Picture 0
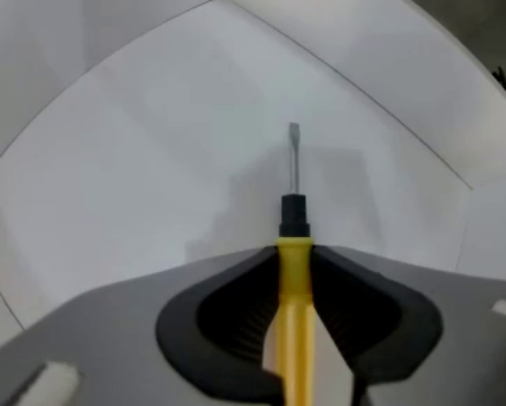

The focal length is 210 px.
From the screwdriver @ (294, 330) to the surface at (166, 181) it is one hundred seven millimetres.
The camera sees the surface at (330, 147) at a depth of one hundred thirty-four millimetres.
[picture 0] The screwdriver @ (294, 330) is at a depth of one hundred seven millimetres.
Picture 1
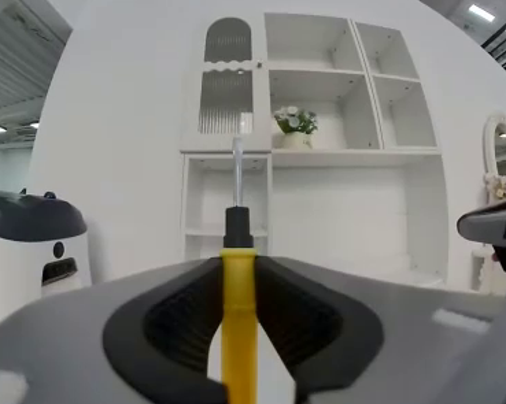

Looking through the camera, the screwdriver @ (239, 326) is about one hundred thirteen millimetres away.
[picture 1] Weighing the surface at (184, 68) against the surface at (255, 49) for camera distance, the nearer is the surface at (255, 49).
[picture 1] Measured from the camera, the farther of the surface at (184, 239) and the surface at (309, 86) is the surface at (309, 86).
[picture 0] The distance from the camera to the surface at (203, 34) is one hundred thirty-four millimetres.
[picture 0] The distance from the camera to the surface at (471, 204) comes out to one hundred thirty-nine millimetres.
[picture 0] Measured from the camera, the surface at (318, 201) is one hundred thirty millimetres away.
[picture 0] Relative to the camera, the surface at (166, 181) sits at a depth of one hundred twenty-three millimetres.
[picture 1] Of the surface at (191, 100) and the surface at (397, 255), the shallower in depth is the surface at (191, 100).
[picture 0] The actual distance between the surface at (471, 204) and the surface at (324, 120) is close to one hundred seventy millimetres.
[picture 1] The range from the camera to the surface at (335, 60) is eight hundred seventy-four millimetres.
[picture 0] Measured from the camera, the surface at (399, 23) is seventy-nine millimetres away.
